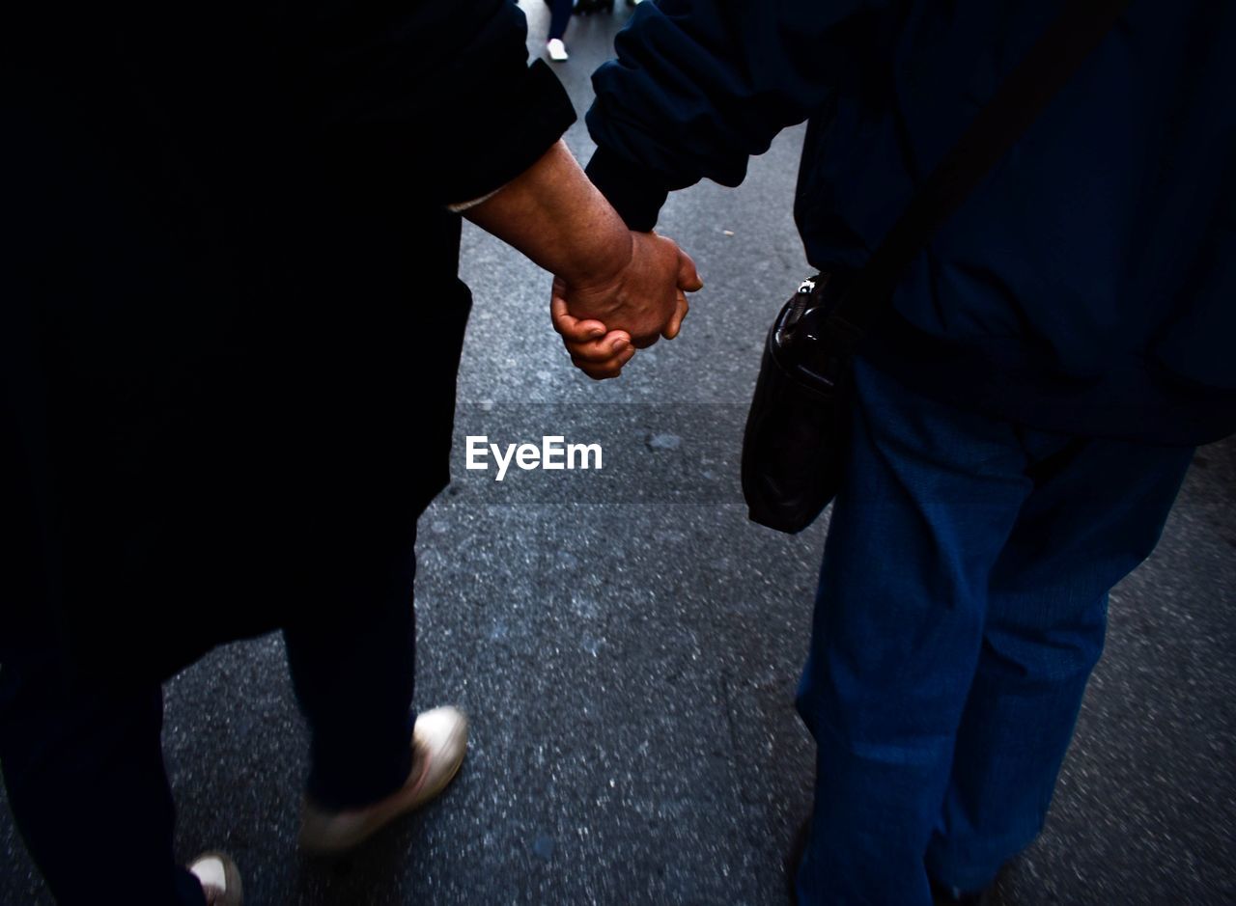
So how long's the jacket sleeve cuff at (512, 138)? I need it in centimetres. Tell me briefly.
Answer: About 14 cm.
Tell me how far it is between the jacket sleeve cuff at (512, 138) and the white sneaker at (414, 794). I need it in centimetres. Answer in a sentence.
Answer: The distance is about 98 cm.
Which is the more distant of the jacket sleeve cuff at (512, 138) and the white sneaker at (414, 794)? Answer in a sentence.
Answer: I think the white sneaker.
